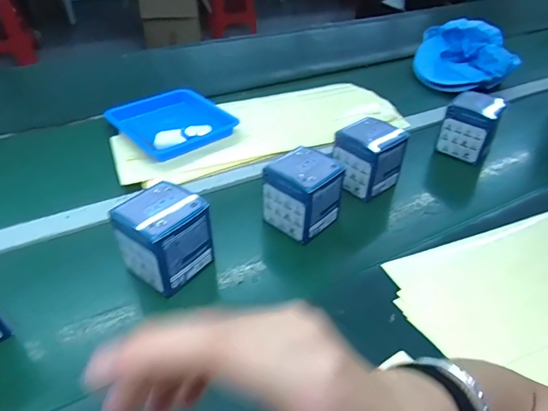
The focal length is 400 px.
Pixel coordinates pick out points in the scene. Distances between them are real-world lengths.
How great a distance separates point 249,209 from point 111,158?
24.1cm

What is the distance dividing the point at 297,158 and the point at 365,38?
3.069 ft

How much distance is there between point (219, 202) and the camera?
2.077ft

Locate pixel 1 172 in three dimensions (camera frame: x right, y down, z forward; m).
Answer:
(-0.446, -0.054, 0.672)

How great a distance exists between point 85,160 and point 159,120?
0.155 m

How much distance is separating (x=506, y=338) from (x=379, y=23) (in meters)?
0.972

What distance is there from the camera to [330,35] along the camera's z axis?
1266 millimetres

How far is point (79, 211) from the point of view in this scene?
0.576 meters

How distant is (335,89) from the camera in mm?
862

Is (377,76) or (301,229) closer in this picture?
(301,229)

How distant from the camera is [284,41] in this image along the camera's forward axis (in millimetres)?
1306

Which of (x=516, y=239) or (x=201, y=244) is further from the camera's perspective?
(x=516, y=239)

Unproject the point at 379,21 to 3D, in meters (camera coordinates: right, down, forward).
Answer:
(0.333, -0.580, 1.271)

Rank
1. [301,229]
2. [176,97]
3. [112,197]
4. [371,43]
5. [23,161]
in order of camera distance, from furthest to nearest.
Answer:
[371,43] > [176,97] > [23,161] > [112,197] > [301,229]

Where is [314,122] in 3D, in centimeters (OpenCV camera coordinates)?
(9.2, -18.7, 90.3)

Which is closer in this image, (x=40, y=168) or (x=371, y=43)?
(x=40, y=168)

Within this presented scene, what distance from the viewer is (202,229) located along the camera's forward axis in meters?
0.476

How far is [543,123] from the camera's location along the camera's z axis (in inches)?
36.82

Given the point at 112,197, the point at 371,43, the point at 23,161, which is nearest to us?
the point at 112,197

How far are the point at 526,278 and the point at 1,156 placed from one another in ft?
3.009

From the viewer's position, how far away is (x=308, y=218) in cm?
52.1

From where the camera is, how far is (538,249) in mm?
643

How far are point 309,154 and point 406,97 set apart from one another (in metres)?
0.589
